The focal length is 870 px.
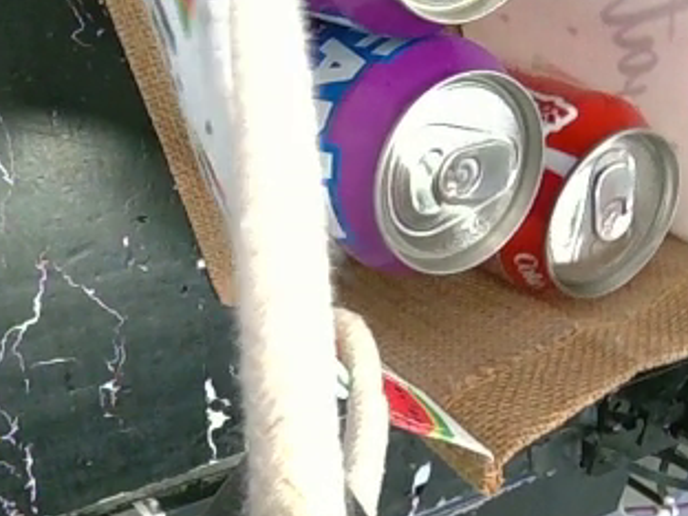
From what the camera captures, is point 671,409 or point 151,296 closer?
point 151,296

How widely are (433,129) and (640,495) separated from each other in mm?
467

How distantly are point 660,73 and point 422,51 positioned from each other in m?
0.10

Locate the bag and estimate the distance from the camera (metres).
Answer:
(543, 356), 0.255 metres

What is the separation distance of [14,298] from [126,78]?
85 millimetres

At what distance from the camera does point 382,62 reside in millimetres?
223

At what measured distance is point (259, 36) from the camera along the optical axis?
87 millimetres

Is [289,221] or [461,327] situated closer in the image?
[289,221]

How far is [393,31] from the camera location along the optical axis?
0.22 m

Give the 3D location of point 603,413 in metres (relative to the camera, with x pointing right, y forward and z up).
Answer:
(0.158, 0.528, -0.095)

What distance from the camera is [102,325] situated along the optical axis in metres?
0.32

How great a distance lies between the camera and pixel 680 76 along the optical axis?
0.908 ft

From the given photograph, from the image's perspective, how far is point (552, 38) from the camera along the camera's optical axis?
311mm

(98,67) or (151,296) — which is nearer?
(98,67)

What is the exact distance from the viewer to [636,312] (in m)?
0.27

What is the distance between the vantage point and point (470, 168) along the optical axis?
230mm

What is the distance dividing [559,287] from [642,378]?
0.29m

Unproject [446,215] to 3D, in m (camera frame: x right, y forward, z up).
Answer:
(0.027, 0.231, 0.011)
